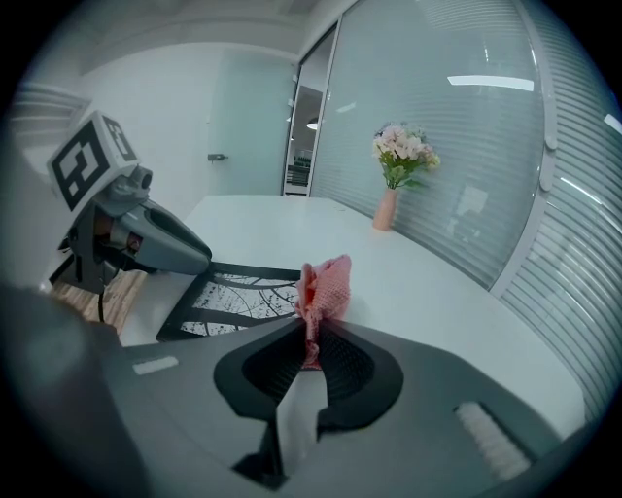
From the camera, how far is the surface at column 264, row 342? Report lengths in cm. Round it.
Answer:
About 7 centimetres.
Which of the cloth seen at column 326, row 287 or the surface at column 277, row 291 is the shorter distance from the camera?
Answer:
Going with the cloth seen at column 326, row 287.
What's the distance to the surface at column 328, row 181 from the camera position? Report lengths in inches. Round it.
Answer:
That's 32 inches.
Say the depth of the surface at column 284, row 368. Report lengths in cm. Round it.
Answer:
It's about 7 centimetres away.
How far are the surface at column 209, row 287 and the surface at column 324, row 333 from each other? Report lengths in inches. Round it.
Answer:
They're about 5 inches apart.
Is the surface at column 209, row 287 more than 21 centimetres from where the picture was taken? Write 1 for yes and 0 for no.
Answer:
0
